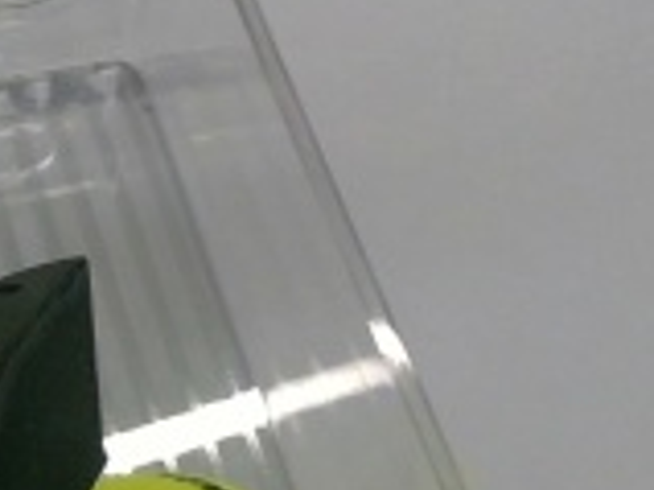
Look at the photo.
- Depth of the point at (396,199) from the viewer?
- 258 mm
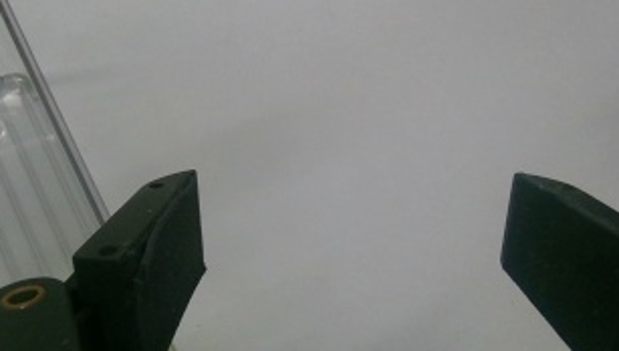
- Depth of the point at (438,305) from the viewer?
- 222 mm
